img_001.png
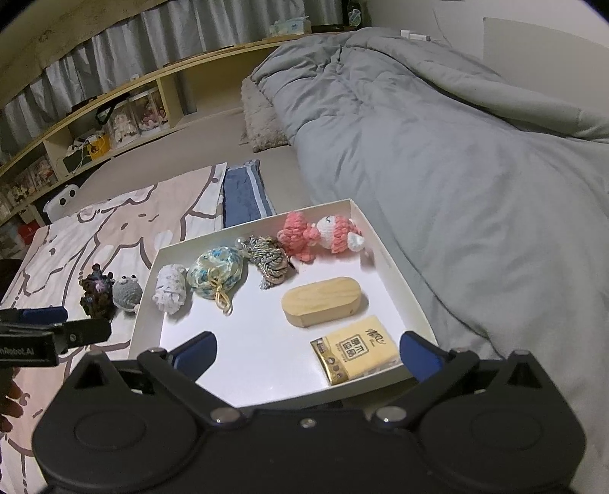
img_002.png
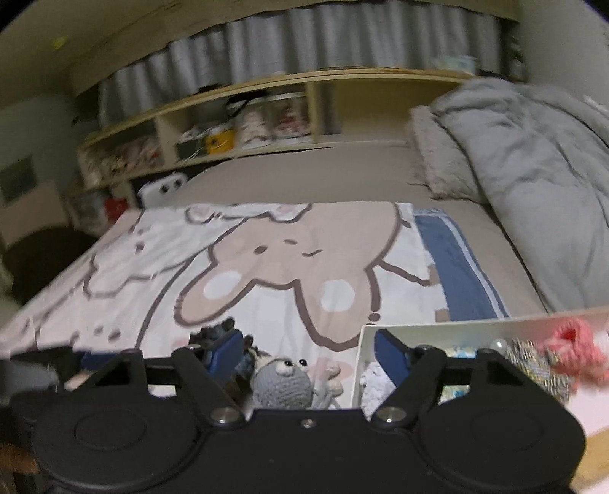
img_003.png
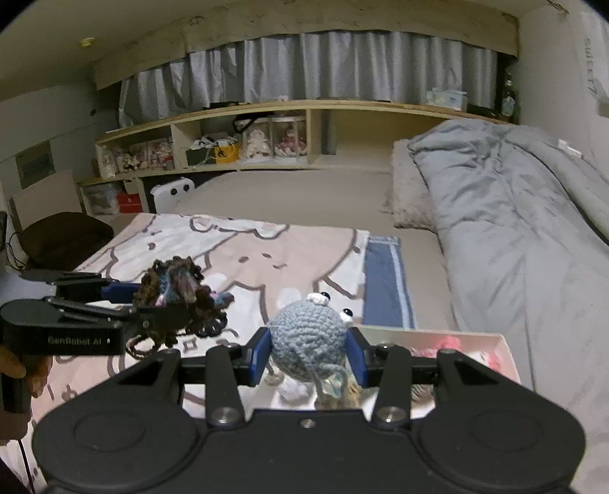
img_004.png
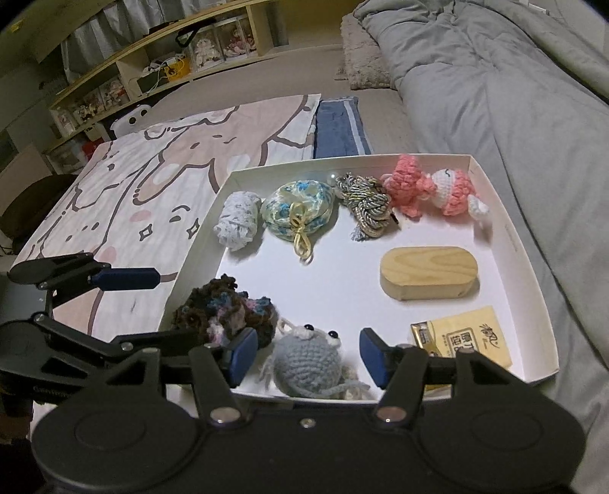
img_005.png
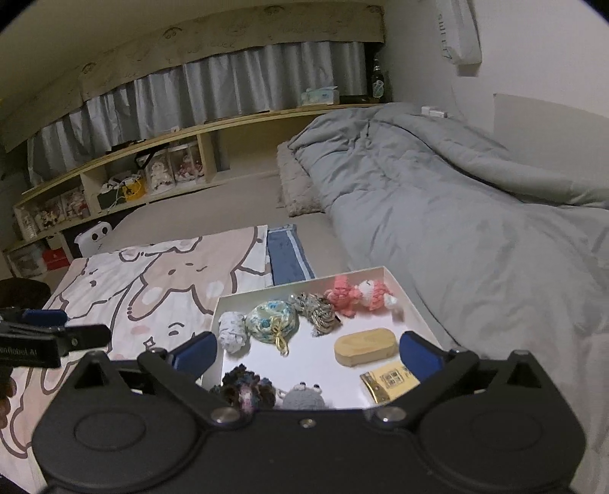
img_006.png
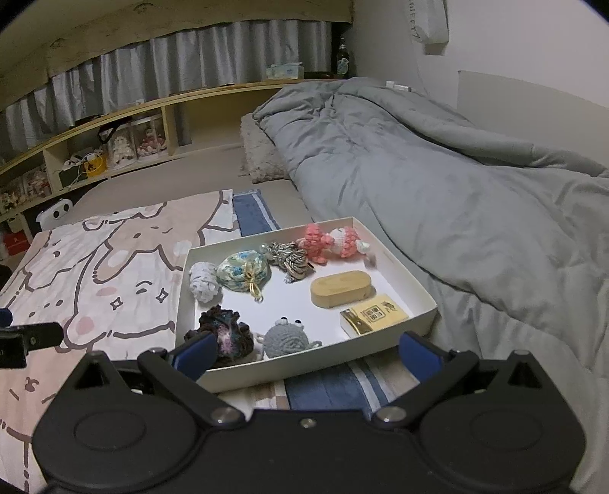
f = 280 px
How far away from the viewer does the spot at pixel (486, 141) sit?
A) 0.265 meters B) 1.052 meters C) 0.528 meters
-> C)
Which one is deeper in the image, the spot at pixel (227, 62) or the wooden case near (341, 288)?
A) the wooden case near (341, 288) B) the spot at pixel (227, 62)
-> B)
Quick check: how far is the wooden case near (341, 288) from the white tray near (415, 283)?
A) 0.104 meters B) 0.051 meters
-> A)
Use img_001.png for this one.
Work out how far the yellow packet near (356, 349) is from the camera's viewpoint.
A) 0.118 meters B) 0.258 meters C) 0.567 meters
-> B)
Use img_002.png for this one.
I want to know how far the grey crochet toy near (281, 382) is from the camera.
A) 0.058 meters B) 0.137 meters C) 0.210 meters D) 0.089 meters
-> C)
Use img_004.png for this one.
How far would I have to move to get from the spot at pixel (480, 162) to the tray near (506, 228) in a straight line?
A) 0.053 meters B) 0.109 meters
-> B)
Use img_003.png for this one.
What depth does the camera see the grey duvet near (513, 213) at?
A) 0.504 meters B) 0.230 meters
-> A)
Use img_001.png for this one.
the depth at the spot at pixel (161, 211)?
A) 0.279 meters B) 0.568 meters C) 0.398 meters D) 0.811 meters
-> B)
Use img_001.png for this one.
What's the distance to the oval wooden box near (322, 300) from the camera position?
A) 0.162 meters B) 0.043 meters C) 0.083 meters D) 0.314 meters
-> D)
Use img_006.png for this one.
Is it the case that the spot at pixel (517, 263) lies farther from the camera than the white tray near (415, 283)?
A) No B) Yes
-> A)
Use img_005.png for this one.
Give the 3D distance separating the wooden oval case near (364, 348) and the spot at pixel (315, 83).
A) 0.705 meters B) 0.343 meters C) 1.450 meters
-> C)
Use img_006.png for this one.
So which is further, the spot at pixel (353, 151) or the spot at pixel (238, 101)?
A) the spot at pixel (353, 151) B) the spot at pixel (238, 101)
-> B)
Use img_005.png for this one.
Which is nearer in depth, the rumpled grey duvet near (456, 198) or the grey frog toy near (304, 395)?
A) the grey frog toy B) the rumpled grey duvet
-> A)
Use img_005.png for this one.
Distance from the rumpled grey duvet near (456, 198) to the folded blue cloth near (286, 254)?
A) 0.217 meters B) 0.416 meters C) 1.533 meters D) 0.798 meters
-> B)
